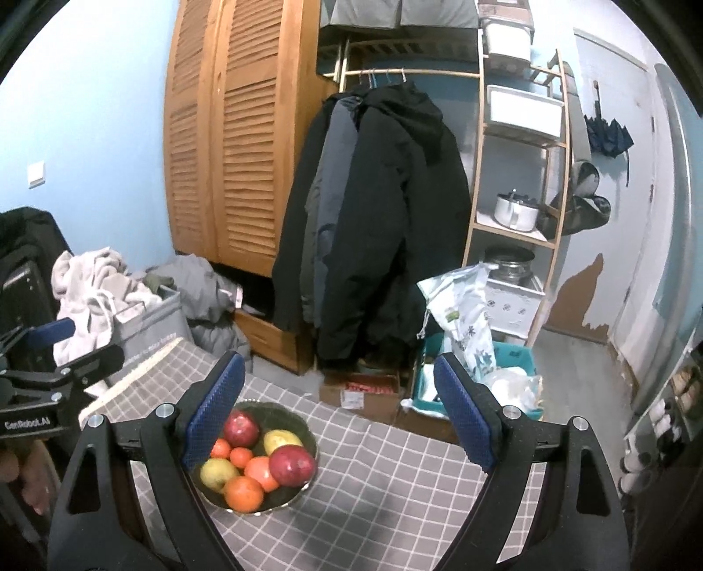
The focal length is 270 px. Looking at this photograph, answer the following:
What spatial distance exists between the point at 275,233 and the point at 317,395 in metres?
0.637

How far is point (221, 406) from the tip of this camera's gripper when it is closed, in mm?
63

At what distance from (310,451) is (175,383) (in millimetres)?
384

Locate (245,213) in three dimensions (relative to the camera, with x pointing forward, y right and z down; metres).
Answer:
(0.876, -0.327, -0.244)

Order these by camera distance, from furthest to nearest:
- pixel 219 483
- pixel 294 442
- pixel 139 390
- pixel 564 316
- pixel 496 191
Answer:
pixel 564 316
pixel 496 191
pixel 139 390
pixel 294 442
pixel 219 483

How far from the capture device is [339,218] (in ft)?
2.126

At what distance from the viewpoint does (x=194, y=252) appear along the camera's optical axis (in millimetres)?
1100

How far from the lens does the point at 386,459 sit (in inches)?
16.46

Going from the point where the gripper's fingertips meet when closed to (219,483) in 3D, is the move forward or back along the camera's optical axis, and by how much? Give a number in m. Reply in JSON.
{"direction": "forward", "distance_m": 0.184}

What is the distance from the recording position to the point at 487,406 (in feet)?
0.238

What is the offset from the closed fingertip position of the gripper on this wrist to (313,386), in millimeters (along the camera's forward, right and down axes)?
(917, -107, 379)

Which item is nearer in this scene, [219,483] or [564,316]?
[219,483]

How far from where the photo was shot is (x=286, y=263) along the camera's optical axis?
777 mm

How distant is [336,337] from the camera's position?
0.720 m

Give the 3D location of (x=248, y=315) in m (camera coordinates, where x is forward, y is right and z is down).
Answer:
(1.101, -0.388, 0.130)

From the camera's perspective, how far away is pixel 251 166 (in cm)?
78.9

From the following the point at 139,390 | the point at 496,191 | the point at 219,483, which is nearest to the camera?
the point at 219,483

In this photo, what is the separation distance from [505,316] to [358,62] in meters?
1.092

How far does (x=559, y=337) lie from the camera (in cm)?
130.6

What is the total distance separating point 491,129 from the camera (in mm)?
671

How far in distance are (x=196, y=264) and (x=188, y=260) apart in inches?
1.93

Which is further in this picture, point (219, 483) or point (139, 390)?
point (139, 390)

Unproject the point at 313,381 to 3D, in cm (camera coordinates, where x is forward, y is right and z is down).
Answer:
(106.8, -11.0, 40.2)

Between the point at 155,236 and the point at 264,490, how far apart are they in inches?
48.32

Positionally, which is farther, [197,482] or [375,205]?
[375,205]

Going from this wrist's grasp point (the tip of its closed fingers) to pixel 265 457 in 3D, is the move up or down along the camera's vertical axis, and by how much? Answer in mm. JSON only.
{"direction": "down", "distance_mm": 256}

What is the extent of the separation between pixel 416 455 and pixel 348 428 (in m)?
0.145
